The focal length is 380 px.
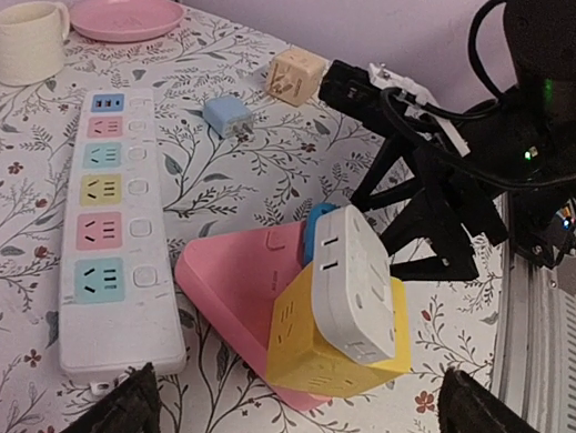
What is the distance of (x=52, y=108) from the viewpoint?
1.203 feet

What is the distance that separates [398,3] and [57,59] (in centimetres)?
53.1

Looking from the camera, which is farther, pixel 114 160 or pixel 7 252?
pixel 114 160

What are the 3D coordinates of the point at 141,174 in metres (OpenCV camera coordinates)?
(-0.121, -0.034, 0.294)

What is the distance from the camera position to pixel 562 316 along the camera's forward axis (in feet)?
1.102

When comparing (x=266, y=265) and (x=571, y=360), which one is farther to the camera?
(x=571, y=360)

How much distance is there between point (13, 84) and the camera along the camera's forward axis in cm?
37.0

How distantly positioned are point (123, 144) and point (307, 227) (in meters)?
0.179

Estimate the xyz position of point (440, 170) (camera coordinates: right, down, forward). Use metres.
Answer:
(0.087, -0.026, 0.205)

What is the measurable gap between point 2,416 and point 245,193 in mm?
275

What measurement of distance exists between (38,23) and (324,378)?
1.530 feet

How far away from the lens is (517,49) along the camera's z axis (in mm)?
136

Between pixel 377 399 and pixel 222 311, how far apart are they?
129mm

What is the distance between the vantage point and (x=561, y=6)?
0.122 meters

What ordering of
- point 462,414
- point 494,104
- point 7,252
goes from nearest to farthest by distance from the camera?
point 462,414, point 494,104, point 7,252

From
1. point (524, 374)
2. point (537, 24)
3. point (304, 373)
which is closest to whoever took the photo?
point (537, 24)

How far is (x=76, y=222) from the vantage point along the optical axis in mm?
247

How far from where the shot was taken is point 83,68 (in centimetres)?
43.2

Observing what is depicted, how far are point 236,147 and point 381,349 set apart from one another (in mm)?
295

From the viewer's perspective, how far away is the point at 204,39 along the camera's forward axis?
562mm

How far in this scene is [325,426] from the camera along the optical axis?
22.5 centimetres

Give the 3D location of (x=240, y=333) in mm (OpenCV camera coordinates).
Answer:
(-29, 72, 224)

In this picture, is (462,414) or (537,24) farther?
(537,24)
